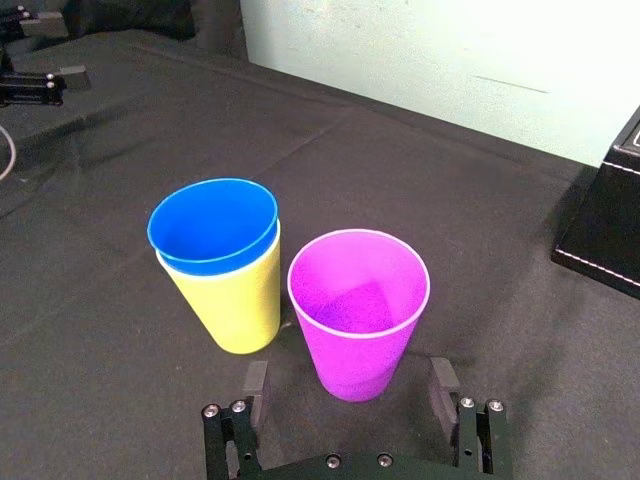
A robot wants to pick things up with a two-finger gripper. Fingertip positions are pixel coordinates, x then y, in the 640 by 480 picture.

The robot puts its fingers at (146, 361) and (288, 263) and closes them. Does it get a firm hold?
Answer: No

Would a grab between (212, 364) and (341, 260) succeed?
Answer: No

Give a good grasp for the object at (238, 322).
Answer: [[145, 282], [300, 236]]

